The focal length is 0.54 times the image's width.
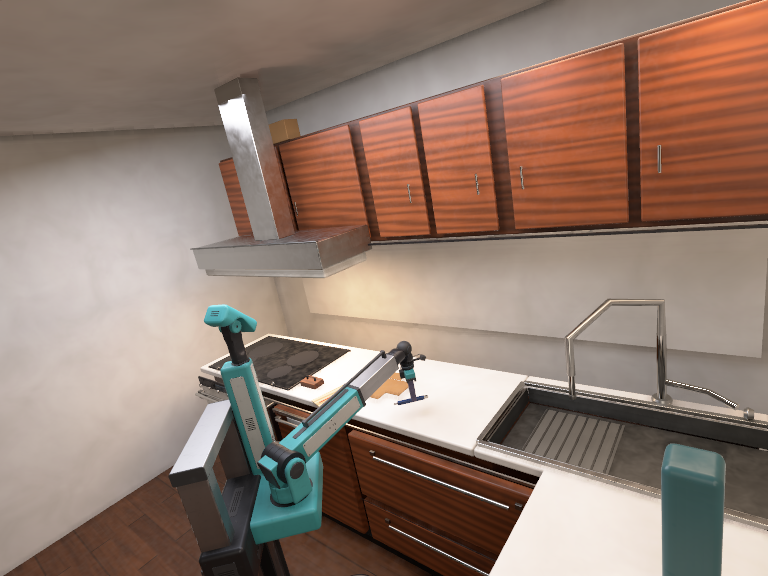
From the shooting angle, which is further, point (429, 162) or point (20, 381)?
point (20, 381)

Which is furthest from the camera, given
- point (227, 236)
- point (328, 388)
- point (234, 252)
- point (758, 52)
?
point (227, 236)

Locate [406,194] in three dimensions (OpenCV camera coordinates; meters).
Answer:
(0.124, -0.516, 2.338)

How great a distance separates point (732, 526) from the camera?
4.086 ft

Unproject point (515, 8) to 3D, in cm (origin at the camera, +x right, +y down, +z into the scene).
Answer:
(66.9, -142.1, 215.3)

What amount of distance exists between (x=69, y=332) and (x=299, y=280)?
1.840 meters

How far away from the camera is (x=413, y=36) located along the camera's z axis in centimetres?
229.5

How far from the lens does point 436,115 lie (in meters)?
2.079

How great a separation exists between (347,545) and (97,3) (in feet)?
9.125

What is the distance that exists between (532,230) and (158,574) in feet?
9.664

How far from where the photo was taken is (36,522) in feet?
9.588

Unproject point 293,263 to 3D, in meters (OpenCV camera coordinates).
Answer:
(-0.520, -0.141, 2.435)

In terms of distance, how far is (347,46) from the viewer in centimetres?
224.5

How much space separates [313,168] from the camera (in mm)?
2708

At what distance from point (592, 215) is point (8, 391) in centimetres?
363.7

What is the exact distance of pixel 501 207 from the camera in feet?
6.788

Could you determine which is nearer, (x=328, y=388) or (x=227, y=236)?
(x=328, y=388)

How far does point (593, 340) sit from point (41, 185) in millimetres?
3726

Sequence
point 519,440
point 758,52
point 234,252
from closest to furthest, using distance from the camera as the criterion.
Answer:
point 758,52
point 519,440
point 234,252

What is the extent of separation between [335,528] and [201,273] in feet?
7.833

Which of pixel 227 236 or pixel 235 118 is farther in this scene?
pixel 227 236

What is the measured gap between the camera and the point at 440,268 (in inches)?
117.24

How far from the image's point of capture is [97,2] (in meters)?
1.307
